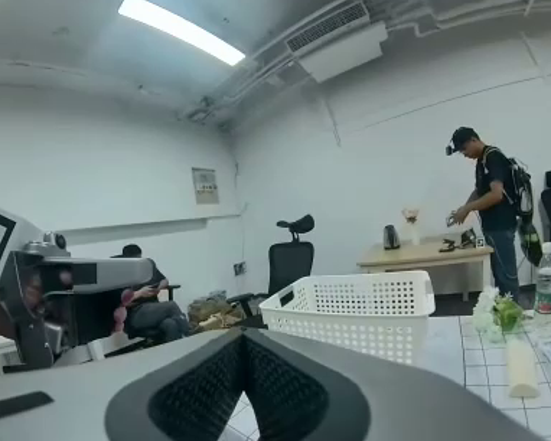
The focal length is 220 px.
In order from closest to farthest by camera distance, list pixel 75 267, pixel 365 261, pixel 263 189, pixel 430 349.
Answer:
pixel 75 267 < pixel 430 349 < pixel 365 261 < pixel 263 189

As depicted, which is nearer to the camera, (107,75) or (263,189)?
(107,75)

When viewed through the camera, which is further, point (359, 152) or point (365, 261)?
point (359, 152)

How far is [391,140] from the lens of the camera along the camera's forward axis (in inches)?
92.19

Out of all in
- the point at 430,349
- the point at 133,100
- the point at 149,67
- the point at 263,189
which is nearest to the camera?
the point at 430,349

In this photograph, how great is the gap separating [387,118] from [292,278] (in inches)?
83.90

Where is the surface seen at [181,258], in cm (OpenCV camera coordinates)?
(-126.0, 51.5, 271.9)

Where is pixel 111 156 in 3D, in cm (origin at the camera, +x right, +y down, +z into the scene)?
(-189.1, -77.5, 207.8)

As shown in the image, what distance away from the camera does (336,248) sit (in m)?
2.840

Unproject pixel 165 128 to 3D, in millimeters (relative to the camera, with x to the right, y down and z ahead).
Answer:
(-1534, -1322, 2722)

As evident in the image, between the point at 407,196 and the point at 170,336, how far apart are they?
277.7 centimetres

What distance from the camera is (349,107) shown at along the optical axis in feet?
8.413

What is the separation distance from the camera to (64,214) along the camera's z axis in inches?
62.76

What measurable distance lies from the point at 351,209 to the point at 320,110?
1.379 m

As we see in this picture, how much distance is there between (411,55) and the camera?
204.4cm

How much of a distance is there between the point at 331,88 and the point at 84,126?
3090 mm

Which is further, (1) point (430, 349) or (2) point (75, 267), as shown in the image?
(1) point (430, 349)

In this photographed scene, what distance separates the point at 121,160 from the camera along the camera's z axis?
2.180m

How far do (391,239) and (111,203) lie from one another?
9.613ft

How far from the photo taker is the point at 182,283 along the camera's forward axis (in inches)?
105.26

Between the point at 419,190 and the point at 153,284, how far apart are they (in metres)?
3.012

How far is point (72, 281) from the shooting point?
0.457 ft

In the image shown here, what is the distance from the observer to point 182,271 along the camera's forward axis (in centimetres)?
270.0
